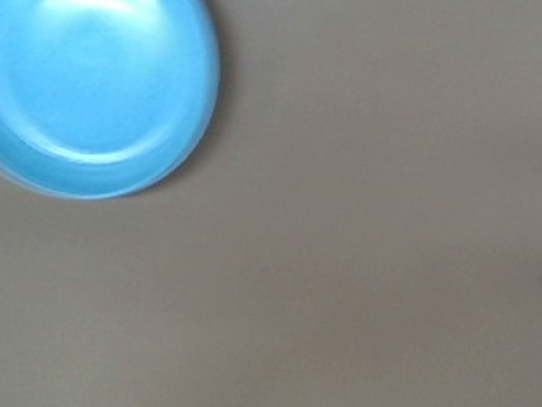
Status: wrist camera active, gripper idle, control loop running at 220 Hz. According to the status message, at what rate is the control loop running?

220 Hz

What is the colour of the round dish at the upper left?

Bright light blue

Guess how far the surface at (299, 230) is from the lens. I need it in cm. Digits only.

53.9

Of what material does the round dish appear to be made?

Glossy plastic or glazed ceramic

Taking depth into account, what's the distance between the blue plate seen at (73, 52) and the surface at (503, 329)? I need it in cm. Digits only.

39.0

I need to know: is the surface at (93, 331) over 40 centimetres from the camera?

Yes.

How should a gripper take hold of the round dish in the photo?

It should grasp the dish gently by its raised rim and keep it level while lifting.

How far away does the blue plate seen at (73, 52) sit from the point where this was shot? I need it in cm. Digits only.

53.1

